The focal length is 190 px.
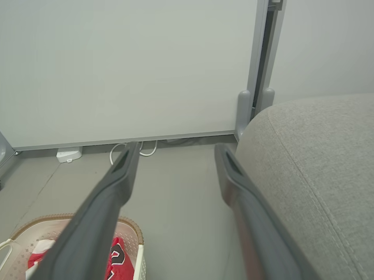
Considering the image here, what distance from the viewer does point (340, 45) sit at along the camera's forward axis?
1.847ft

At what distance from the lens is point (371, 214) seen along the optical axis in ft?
0.571

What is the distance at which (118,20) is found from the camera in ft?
1.619

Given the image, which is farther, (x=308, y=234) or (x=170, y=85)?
(x=170, y=85)

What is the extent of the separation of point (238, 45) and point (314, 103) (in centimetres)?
31.1

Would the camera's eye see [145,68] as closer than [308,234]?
No

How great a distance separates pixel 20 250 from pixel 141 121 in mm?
485

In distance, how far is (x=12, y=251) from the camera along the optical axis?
364 millimetres

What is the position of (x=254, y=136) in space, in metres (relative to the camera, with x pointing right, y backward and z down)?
(0.122, -0.355, -0.006)

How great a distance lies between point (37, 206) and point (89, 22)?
0.606m

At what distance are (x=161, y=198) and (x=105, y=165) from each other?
0.287 meters

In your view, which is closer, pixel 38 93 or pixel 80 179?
pixel 38 93

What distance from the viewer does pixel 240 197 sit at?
0.073 m

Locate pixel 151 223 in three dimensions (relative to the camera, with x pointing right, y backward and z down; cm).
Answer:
(-10.5, -55.0, 24.5)

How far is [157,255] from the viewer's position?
1.578ft

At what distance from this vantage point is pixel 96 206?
0.220 ft

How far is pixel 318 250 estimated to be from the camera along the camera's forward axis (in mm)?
183
